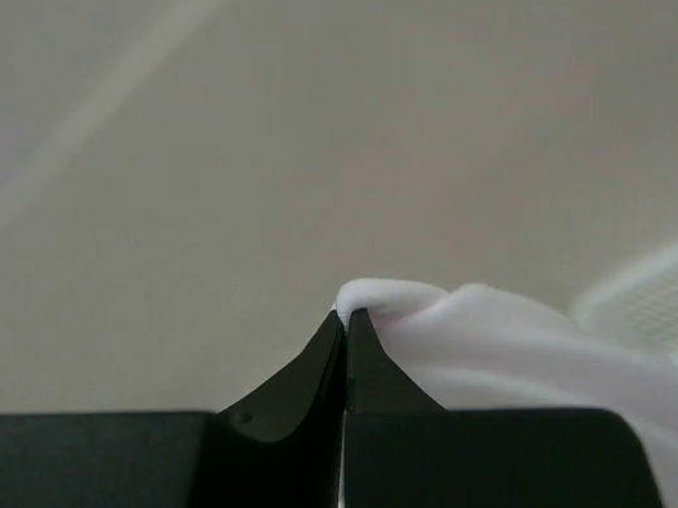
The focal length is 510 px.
> Tell me the distance between the camera and the surface at (48,360). Report lengths in centimetres. Digits only.
61.2
> Depth of the surface at (472,67) from the viewer? Report lengths in centimetres. Digits only.
38.9
> Of the surface at (647,61) and the surface at (606,237), which sits deeper in the scene?
surface at (606,237)
> How far does the camera sit from the surface at (502,9)? Report lengths in centimetres. Digits only.
36.4
> Tell me the distance from the viewpoint to the surface at (637,175). Report lengths in centimetres. Digits only.
42.9
> Could you tell me how far apart the surface at (472,67) and the surface at (344,350) really are? Report lengths in centimetres. Digits only.
33.8
> What's the camera depth reading for the surface at (344,350)? Report lengths in centimetres. Digits only.
11.4
